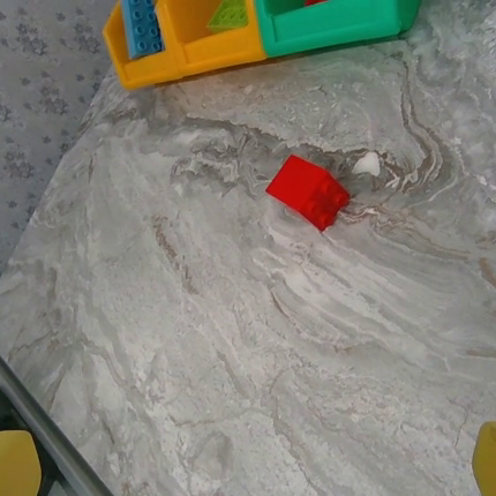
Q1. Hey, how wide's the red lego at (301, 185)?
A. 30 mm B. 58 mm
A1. A. 30 mm

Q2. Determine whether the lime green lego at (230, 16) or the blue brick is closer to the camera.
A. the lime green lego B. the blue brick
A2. A. the lime green lego

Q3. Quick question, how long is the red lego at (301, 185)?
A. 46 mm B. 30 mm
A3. A. 46 mm

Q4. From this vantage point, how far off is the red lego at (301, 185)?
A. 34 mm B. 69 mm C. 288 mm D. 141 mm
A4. C. 288 mm

